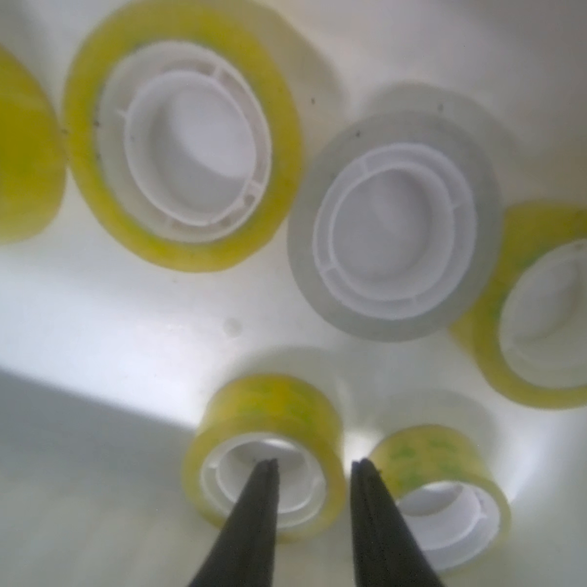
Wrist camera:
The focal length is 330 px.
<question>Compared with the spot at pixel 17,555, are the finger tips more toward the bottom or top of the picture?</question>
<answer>top</answer>
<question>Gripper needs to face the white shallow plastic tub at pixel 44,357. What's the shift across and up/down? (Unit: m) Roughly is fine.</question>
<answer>left by 0.08, then up by 0.02</answer>
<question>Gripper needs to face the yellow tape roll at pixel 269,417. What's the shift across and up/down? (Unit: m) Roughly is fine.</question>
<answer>left by 0.01, then up by 0.02</answer>
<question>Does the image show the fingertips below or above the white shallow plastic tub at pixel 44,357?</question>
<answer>below</answer>
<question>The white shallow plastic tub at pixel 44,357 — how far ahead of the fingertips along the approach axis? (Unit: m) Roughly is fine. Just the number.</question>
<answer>0.02</answer>
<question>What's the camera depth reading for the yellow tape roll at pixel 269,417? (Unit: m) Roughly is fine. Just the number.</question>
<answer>0.09</answer>
